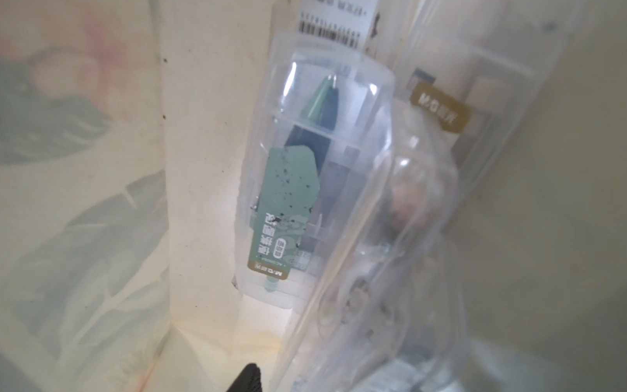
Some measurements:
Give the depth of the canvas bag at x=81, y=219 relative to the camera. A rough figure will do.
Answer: 12 centimetres
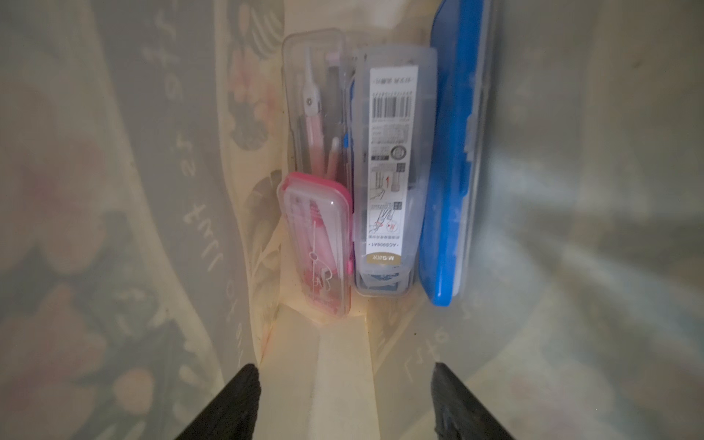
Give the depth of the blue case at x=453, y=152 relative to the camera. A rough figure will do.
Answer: 13 centimetres
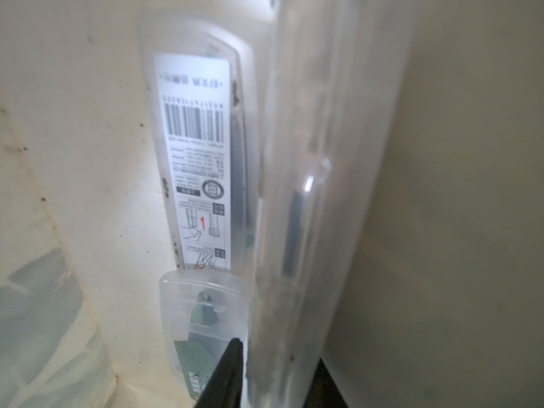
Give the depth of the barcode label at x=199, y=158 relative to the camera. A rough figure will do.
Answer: 8 centimetres
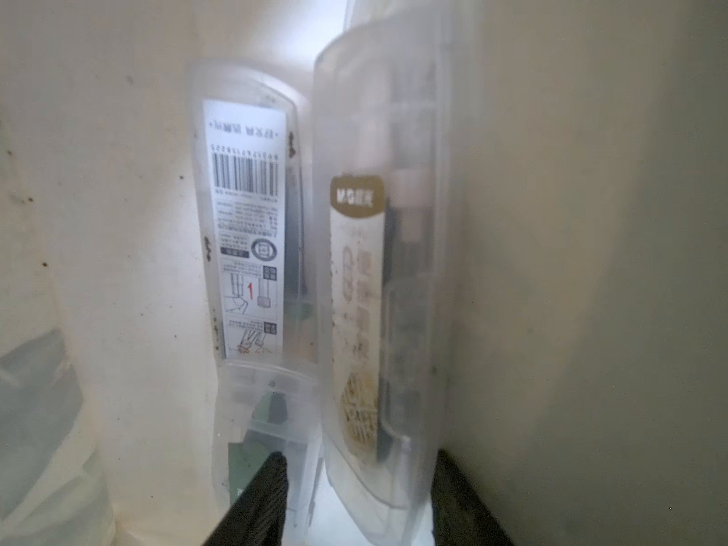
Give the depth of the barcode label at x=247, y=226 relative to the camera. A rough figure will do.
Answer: 9 centimetres
